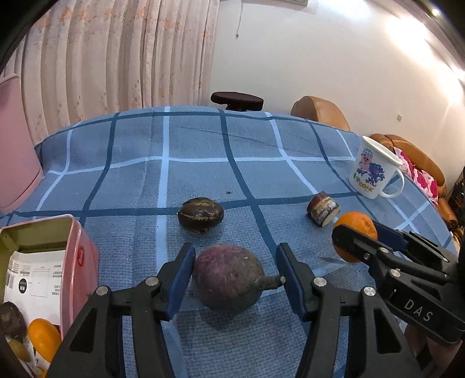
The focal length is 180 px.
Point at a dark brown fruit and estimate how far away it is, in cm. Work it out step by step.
Position in the image: (199, 214)
Endpoints: (182, 205), (218, 223)
Apparent size = √((218 - 182)² + (223 - 205)²) = 40 px
Physical size ≈ 3.8 cm
Depth = focal length · physical size / apparent size = 180 · 3.8 / 40 = 17.1 cm
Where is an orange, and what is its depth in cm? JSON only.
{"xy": [359, 221], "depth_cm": 12.1}
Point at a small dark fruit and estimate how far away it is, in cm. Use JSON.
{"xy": [230, 278], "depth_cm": 8.5}
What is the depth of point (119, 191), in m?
0.196
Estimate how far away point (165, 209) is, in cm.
18.6
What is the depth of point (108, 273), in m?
0.120
